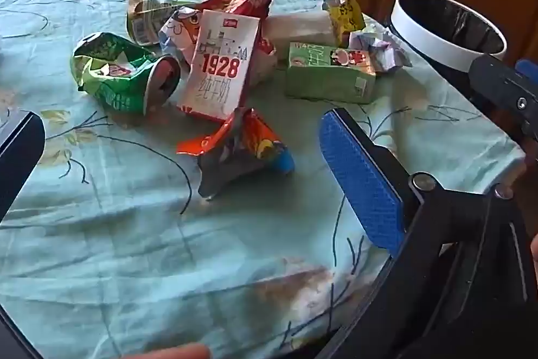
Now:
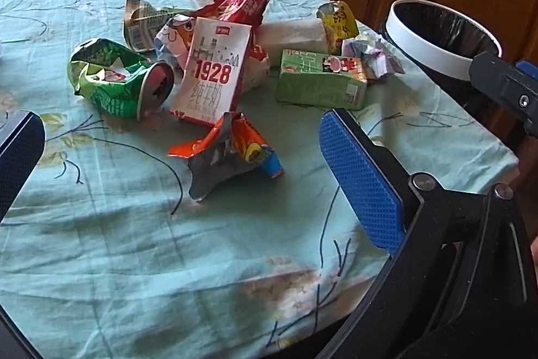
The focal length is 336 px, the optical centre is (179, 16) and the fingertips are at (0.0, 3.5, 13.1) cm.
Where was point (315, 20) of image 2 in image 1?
[322, 12]
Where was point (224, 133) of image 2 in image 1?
[235, 129]
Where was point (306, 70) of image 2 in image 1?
[314, 63]
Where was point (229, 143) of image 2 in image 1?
[239, 139]
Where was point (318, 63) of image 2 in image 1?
[326, 56]
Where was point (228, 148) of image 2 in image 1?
[238, 144]
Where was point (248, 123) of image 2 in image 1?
[259, 119]
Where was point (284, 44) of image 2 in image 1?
[292, 37]
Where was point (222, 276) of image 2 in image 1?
[234, 277]
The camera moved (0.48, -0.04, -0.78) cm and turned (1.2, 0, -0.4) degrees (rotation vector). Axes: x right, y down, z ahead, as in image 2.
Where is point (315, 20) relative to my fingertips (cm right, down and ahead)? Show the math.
In image 1: (322, 12)
Lens distortion: small
With the camera's turn undone = (322, 12) rotated by (-1.2, 0, 0.4) degrees = (322, 20)
Disparity in x = 322 - 315 = 7 px, too small to triangulate
Depth ≈ 33.9 cm
Right of the camera ≈ 14.6 cm
Down from the camera ≈ 0.5 cm
From the fingertips = (right, down, depth) - fingertips = (14.6, 0.5, 33.9) - (0.0, 3.5, 13.1) = (14.6, -3.0, 20.8) cm
Between the fingers? no
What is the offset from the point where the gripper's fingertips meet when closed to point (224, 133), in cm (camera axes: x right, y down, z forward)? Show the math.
In image 1: (235, 129)
Lens distortion: small
With the camera's turn undone = (235, 129) rotated by (-1.2, 0, 0.4) degrees = (235, 137)
Disparity in x = 235 - 224 = 11 px
Pixels from centre = 235 - 179 = 56 px
Depth = (focal length × move right - pixels from centre × move ahead) / disparity = (336 × 0.48 - 56 × (-0.78)) / 11 = (161.28 - (-43.68)) / 11 = 204.96 / 11 = 18.6 cm
Right of the camera ≈ 2.6 cm
Down from the camera ≈ 6.8 cm
From the fingertips = (right, down, depth) - fingertips = (2.6, 6.8, 18.6) - (0.0, 3.5, 13.1) = (2.6, 3.3, 5.5) cm
Between the fingers? no
